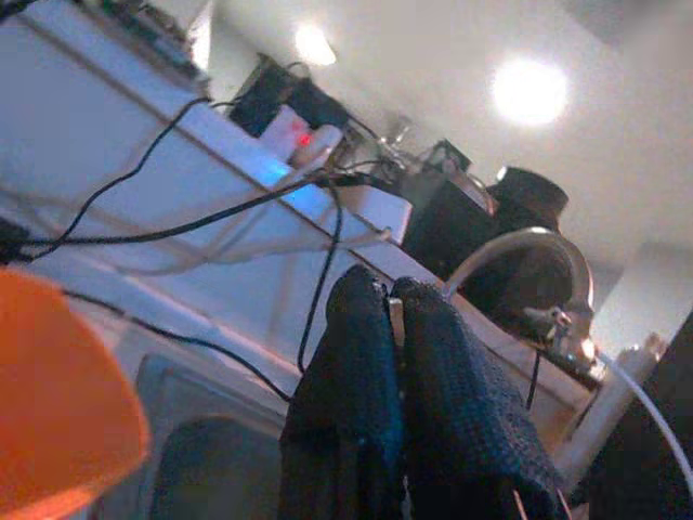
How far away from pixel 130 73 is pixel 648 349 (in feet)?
2.441

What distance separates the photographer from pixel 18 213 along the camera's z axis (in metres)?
0.416

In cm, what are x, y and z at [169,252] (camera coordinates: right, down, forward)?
(-20.1, -0.9, 48.4)

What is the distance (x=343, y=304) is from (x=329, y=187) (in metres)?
0.435

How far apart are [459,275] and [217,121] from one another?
1.045 feet

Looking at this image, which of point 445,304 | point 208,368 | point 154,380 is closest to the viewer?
point 445,304

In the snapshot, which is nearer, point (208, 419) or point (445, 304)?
point (445, 304)

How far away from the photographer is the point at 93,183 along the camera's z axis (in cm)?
43.4

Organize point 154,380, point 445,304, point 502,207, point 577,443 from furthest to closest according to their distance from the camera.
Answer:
point 502,207, point 577,443, point 154,380, point 445,304

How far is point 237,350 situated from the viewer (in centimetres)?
53.1

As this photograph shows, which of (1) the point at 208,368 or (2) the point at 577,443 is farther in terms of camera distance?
(2) the point at 577,443

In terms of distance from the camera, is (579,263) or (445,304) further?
(579,263)

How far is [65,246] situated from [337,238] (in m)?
0.281

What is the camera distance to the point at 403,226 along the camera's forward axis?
1.706 feet

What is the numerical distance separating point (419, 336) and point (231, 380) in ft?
1.533

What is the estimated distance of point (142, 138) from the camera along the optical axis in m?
0.439

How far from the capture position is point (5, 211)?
0.411m

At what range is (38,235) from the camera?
1.405ft

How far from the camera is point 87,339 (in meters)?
0.257

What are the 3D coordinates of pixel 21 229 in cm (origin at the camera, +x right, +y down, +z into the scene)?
(-31.4, -3.1, 41.3)

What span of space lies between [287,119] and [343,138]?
7.1cm

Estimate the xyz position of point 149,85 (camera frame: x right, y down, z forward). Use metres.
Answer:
(-0.194, -0.170, 0.419)

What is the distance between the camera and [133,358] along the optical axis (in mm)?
410
